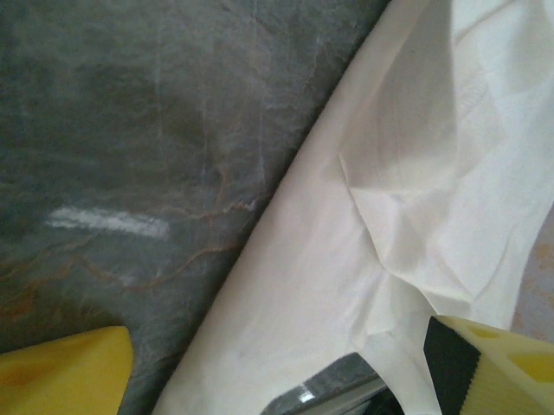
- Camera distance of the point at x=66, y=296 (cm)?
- 7.8 centimeters
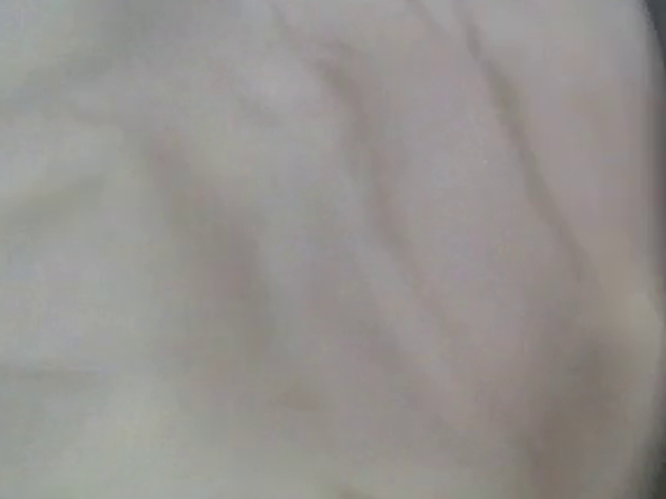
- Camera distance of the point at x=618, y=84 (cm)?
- 14.8 centimeters
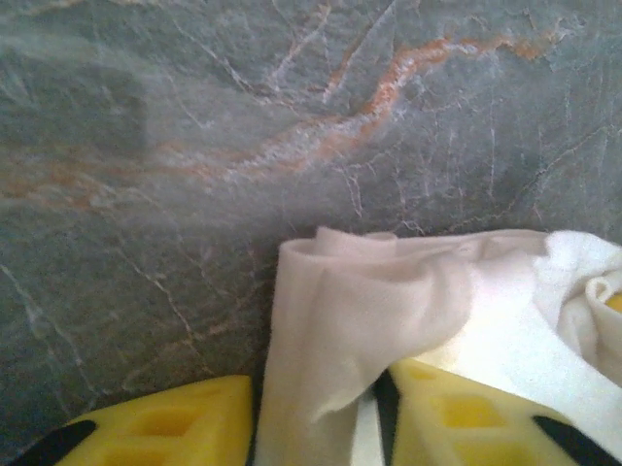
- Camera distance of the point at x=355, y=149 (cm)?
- 9.4 centimeters
